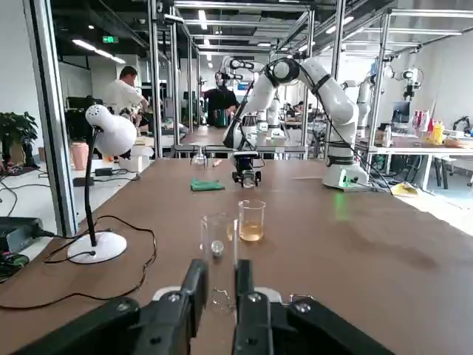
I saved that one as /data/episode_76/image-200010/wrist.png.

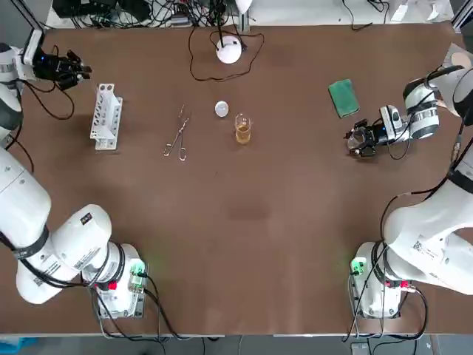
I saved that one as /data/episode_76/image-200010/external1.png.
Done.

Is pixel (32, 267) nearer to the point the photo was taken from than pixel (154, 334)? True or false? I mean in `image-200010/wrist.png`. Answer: False
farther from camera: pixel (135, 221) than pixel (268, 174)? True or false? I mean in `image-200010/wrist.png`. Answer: False
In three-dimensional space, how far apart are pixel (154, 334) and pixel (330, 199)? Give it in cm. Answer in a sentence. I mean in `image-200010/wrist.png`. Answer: Pixel (154, 334) and pixel (330, 199) sit about 115.4 cm from each other.
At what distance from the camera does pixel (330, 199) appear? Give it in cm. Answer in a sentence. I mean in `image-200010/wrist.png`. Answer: The camera is separated from pixel (330, 199) by 116.4 cm.
